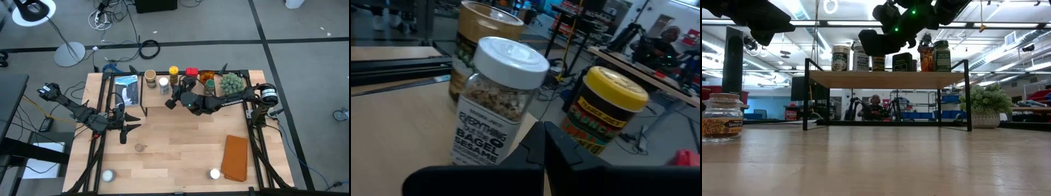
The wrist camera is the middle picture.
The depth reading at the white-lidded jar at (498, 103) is 0.105 m.
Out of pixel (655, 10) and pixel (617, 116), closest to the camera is pixel (617, 116).
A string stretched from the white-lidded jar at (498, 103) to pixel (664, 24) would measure 4.444 m.
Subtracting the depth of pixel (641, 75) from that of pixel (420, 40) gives 0.401 m.
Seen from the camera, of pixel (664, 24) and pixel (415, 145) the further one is pixel (664, 24).
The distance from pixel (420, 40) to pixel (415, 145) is 2.571 m.
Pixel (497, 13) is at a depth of 0.175 m.
